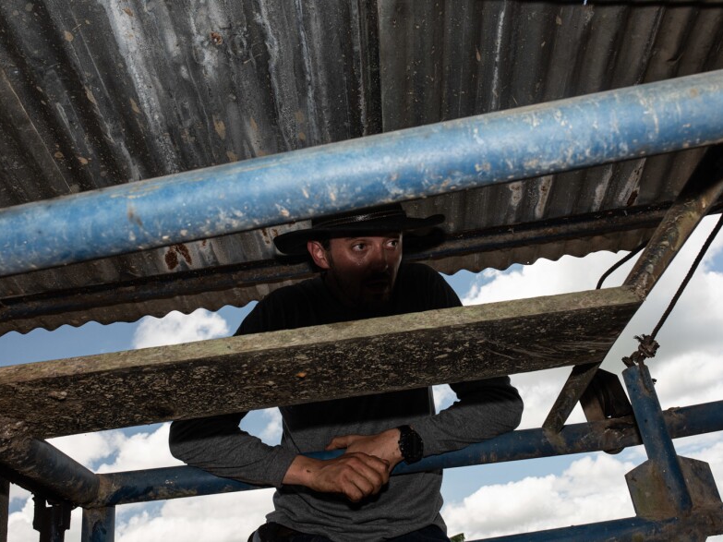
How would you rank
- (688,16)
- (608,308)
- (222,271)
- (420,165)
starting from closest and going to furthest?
1. (420,165)
2. (608,308)
3. (688,16)
4. (222,271)

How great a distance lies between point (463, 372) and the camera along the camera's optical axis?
6.14 ft

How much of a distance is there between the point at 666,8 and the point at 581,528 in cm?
204

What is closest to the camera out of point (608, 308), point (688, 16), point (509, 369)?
point (608, 308)

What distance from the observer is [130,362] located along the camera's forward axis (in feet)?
5.05

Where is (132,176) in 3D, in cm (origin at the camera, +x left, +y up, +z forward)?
(103, 42, 276)

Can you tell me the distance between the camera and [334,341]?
5.02ft

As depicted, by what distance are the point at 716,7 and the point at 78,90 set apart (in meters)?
2.47

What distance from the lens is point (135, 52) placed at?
2.26 m

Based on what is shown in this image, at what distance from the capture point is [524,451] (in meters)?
2.60

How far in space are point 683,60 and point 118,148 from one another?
239 centimetres

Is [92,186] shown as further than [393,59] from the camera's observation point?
Yes

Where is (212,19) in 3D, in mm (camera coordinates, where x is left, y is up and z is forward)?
(524, 886, 2169)

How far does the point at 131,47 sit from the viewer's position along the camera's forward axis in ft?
7.36

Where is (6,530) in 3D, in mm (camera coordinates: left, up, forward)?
(1634, -1193, 2844)

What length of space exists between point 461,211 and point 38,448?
214 cm

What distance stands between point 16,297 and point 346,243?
1.89 metres

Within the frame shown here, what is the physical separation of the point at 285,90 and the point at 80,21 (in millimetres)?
752

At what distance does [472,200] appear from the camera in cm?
310

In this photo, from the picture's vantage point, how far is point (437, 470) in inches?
103

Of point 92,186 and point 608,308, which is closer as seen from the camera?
point 608,308

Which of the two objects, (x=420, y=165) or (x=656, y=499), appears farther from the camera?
(x=656, y=499)

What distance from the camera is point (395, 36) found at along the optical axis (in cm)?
226
